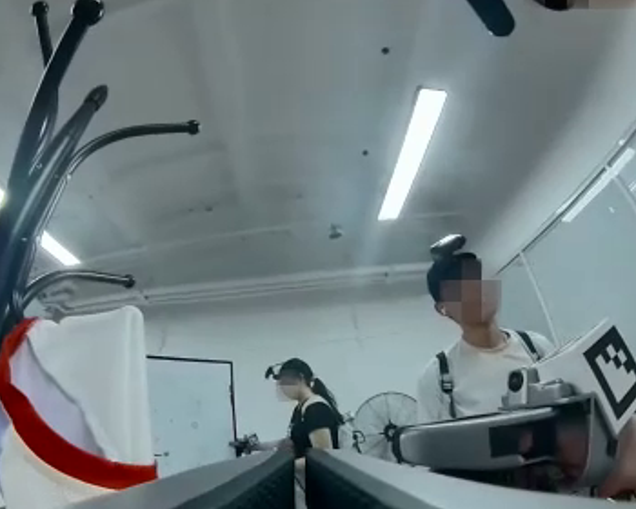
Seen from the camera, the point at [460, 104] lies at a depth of 2.60 m.
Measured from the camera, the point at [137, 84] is 2.03 m away.
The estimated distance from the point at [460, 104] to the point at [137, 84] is 2.97 m.
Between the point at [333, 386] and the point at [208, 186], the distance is 2.76 m.
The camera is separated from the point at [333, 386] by 2.94 m.
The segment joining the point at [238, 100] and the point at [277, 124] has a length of 0.44 m.
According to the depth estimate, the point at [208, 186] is 3.11 m from the camera.
